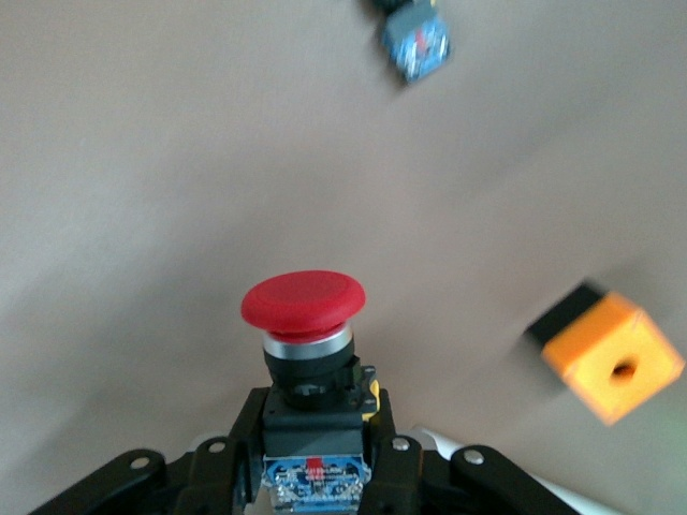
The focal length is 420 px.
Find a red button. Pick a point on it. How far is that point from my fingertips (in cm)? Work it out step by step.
Where the fingertips would meet: at (318, 410), depth ≈ 16.4 cm
Red button: at (298, 306), depth ≈ 12.7 cm
Ahead = object depth − fingertip depth = 12.7 − 16.4 = -3.7 cm
Right of the fingertips ≈ -0.4 cm
Down from the fingertips ≈ -4.5 cm
Distance = √(ahead² + right² + down²) = √((-3.7)² + (-0.4)² + (-4.5)²) = 5.8 cm
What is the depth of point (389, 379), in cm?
39.0
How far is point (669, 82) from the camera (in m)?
0.310
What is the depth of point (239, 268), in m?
0.335
